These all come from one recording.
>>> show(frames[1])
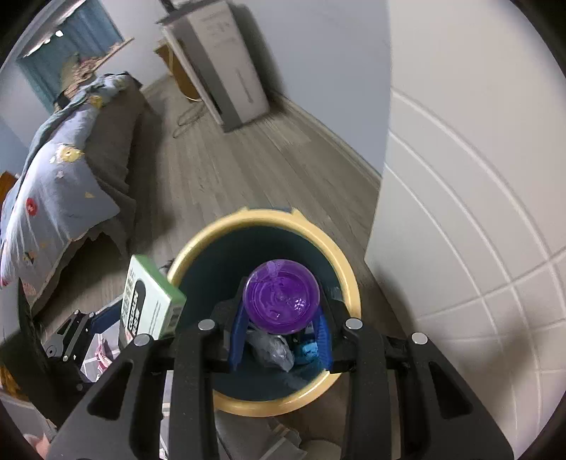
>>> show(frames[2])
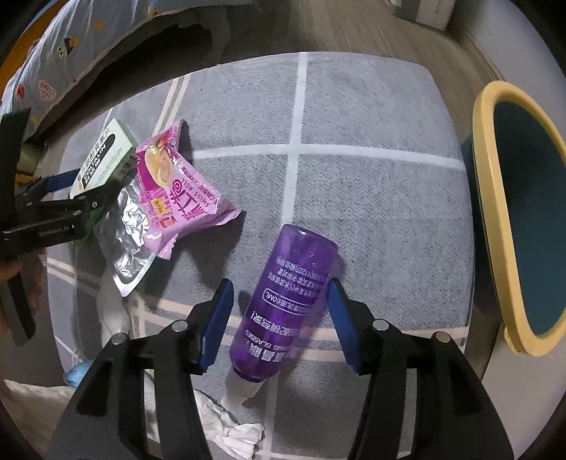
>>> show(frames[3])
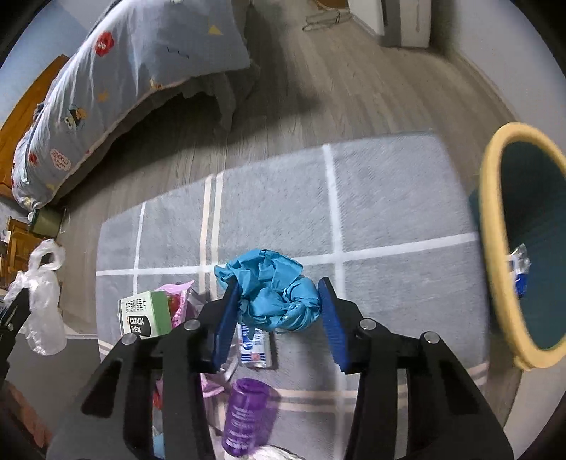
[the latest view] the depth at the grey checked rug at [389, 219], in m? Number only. 0.161
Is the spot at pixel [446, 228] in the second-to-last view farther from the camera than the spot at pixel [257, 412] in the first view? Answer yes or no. No.
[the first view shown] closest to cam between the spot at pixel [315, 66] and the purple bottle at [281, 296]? purple bottle at [281, 296]
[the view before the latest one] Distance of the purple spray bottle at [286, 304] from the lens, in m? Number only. 0.098
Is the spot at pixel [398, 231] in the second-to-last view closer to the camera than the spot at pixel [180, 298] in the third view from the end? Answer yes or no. Yes.
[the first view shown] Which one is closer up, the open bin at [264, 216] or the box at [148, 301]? box
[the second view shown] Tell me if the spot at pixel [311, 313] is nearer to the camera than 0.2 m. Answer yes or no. Yes.
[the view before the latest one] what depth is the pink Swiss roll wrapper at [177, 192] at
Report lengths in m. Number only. 0.130
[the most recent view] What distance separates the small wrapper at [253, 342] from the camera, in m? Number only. 0.162
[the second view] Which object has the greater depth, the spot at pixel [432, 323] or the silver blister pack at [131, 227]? silver blister pack at [131, 227]
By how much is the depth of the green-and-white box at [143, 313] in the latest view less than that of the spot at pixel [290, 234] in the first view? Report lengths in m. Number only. 0.128
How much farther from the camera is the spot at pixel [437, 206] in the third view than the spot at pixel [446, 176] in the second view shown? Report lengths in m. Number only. 0.035
